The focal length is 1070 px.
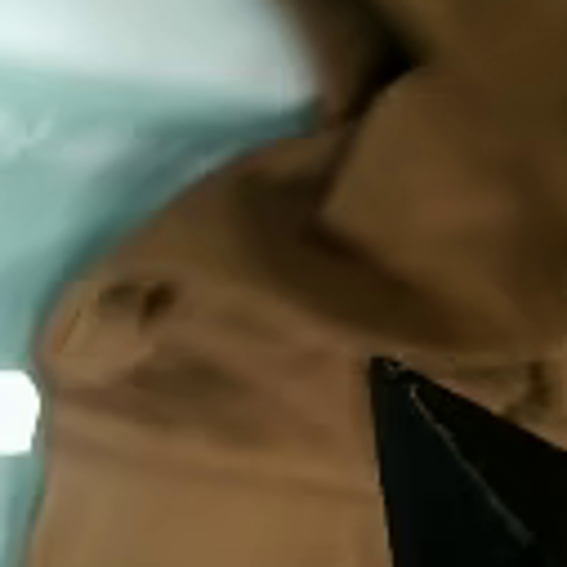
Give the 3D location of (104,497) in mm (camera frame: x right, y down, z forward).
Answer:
(-49, 59, 294)

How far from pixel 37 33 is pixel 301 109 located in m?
0.076

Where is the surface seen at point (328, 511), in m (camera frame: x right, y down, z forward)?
(0.014, 0.072, 0.348)

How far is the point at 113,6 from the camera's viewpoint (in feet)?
0.761

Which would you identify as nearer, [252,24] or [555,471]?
[555,471]

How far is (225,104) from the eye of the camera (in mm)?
260

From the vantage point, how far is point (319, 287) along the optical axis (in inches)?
11.37

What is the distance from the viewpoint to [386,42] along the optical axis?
277mm

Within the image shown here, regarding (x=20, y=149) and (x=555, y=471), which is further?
(x=20, y=149)

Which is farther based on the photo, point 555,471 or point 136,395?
point 136,395

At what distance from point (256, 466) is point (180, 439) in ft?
0.104

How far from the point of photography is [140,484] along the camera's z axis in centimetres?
29.9

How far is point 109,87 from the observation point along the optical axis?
0.788 feet

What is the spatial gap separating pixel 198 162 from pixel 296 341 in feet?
0.193

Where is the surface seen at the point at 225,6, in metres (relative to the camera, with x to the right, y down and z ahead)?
(-0.013, -0.065, 0.248)

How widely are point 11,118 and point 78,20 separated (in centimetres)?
2.6

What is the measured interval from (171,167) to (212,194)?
0.013 m

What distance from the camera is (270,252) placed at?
0.918 feet

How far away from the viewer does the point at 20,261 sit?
0.246 metres

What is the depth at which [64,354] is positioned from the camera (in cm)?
26.4
